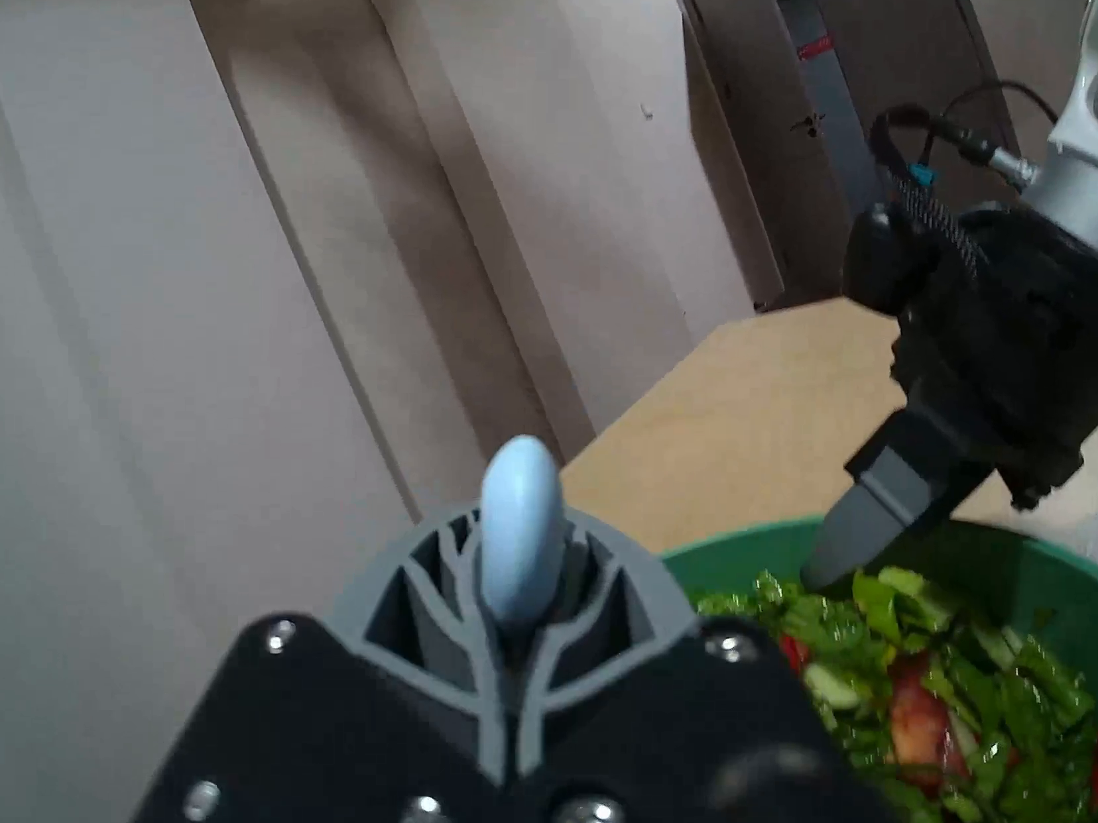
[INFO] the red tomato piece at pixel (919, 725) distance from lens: 7 inches.
